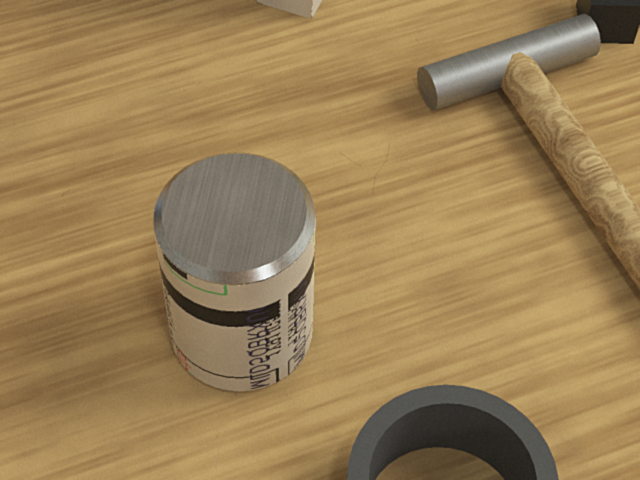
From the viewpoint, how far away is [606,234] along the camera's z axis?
2.274ft

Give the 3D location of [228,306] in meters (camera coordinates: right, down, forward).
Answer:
(-0.041, 0.030, 0.578)

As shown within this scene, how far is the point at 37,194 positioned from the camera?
719 mm

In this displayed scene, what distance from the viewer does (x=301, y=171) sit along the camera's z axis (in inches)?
28.79

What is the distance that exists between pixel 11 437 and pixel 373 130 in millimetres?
272

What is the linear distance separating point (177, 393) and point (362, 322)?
104mm

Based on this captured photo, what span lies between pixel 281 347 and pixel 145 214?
0.137 m

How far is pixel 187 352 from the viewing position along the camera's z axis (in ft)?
2.077

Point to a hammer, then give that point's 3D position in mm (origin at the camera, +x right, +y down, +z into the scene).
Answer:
[547,117], at (130, -70, 727)

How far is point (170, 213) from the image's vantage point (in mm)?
578

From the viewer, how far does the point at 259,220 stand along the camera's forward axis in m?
0.577

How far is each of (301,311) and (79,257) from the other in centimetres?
14.9

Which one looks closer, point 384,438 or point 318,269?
point 384,438

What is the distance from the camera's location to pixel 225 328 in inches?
23.40

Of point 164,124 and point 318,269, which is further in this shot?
point 164,124

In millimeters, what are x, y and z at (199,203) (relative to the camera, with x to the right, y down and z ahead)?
(-55, -17, 582)

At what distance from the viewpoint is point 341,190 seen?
0.724 metres

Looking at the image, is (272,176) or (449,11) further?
(449,11)
